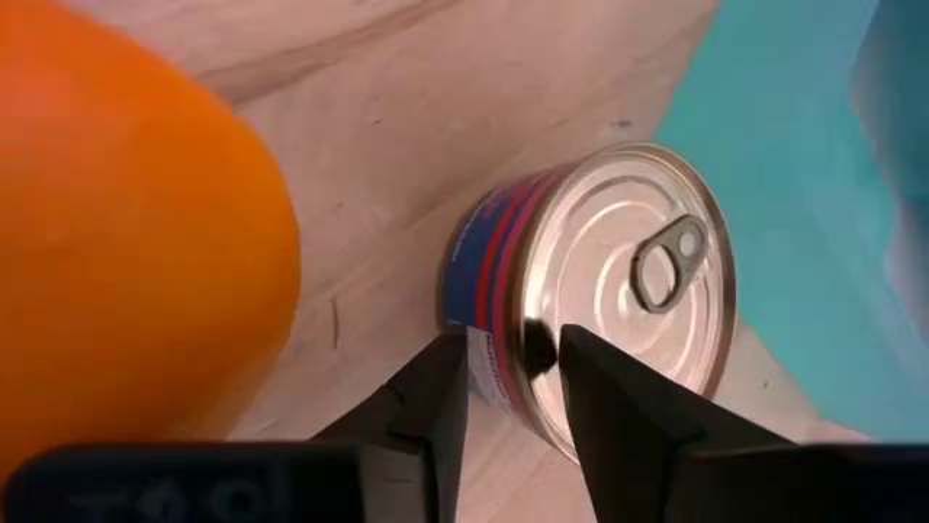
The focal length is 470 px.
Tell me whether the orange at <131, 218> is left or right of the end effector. left
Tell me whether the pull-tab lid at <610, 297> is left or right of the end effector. right
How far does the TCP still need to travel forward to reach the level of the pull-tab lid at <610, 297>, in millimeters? 12 mm
